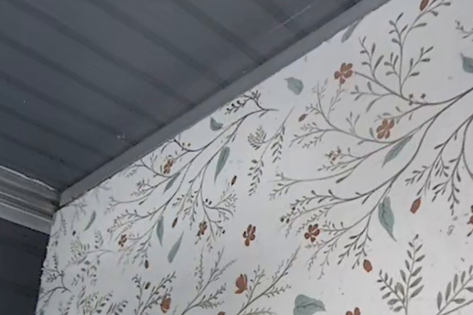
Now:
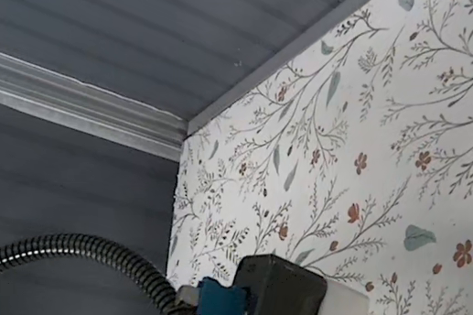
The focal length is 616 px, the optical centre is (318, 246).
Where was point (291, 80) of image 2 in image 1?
[178, 153]
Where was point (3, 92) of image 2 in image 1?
out of view
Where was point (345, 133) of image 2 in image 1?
[233, 206]
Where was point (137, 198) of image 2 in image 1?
out of view
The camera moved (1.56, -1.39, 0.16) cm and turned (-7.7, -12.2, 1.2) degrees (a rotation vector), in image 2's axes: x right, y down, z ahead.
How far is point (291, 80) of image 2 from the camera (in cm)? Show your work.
Same point in image 1: (178, 153)
Lens distortion: small, but non-square pixels can throw off triangulation
Depth by eye ≈ 63.8 cm
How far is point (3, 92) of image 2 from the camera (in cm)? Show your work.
Same point in image 1: out of view, so can't triangulate
Depth by eye ≈ 78.2 cm
